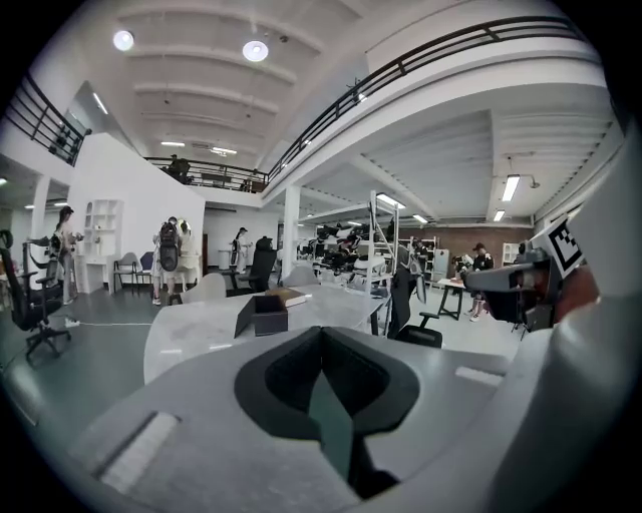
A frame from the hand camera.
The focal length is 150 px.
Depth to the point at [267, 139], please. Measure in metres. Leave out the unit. 5.459
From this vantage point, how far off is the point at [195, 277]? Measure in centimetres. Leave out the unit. 268.0
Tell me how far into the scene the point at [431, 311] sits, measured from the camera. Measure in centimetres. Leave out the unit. 299.0
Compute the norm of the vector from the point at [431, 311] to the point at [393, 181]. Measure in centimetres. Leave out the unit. 309.5
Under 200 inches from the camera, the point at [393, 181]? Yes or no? yes
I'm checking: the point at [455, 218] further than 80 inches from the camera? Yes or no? yes
